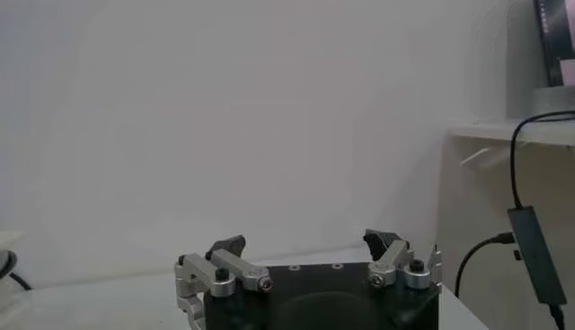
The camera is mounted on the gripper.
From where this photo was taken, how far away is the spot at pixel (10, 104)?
51cm

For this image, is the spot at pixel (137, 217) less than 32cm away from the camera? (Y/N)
N

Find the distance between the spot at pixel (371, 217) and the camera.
58cm

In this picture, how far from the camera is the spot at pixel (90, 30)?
48cm

